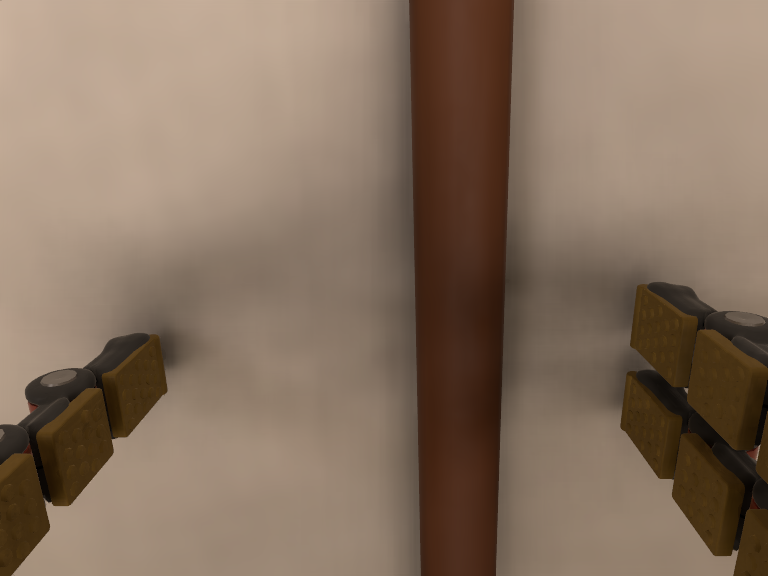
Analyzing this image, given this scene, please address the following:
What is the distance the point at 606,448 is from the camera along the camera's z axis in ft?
0.606

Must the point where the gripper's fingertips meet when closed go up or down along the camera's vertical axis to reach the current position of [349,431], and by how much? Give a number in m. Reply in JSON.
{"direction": "down", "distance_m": 0.025}

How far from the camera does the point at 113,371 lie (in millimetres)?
144

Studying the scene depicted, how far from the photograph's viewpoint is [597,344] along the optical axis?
0.569 feet

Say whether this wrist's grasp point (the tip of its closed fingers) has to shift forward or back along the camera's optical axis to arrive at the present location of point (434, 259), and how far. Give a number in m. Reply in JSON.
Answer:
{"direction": "back", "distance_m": 0.023}

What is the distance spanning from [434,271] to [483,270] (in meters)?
0.012

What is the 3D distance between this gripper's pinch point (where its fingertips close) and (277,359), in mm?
37

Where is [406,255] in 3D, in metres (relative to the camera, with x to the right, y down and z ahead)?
(0.006, -0.009, 0.166)

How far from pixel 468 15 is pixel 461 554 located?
0.472 feet

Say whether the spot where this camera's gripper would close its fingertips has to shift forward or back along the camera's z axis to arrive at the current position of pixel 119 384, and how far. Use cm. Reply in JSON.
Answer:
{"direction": "back", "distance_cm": 2.4}

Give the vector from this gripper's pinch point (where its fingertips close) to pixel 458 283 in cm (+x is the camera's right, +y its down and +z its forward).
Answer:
(1.6, -2.1, -2.4)

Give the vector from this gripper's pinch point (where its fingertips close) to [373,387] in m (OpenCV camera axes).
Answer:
(-0.006, 0.010, 0.012)

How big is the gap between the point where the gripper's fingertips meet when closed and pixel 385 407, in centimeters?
2.2

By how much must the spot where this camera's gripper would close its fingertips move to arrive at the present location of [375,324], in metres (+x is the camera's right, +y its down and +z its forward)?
(-0.005, -0.010, 0.006)

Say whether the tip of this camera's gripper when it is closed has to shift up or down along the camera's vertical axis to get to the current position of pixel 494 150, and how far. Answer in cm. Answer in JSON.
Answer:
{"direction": "up", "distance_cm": 5.2}

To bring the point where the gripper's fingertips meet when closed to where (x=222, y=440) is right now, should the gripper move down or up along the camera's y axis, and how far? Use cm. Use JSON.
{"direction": "down", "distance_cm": 2.9}

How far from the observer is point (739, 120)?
15.2cm

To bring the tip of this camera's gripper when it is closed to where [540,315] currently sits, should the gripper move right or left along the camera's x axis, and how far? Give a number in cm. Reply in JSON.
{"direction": "right", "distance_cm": 4.3}

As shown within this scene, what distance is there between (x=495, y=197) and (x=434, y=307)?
0.031 metres

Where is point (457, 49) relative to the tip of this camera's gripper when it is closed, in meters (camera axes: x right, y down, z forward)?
(0.013, -0.072, -0.041)
